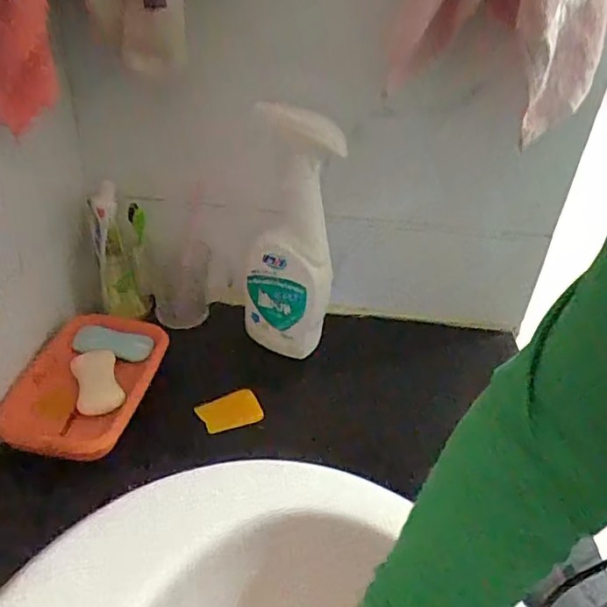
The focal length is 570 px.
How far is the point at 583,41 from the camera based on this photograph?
19.98 inches

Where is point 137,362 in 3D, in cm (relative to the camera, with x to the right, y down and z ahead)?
(-17.9, 6.4, 61.7)

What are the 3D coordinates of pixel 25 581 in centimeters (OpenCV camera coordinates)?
(-20.7, 20.7, 42.7)

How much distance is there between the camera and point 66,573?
42.8 centimetres

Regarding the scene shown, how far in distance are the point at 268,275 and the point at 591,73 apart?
14.51 inches

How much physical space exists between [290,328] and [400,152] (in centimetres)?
23.0

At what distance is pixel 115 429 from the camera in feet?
1.728

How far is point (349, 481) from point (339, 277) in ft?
0.857

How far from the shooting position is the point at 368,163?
0.604 metres

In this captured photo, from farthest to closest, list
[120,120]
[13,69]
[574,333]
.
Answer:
[120,120]
[13,69]
[574,333]

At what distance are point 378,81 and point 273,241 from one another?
0.193m

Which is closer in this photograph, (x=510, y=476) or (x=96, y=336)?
(x=510, y=476)

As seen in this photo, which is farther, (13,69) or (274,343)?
(274,343)

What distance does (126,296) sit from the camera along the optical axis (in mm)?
688

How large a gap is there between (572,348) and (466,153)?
31.3 centimetres

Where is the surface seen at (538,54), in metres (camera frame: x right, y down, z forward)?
(0.187, -0.198, 0.456)

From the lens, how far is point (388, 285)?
2.459 feet

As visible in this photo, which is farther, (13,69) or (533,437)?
(13,69)

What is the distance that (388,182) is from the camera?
2.153 feet

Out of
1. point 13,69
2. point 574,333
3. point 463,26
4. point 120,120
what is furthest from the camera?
point 120,120

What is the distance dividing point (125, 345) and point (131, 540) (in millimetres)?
233

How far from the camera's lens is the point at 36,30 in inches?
18.62

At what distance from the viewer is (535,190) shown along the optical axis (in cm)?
62.9
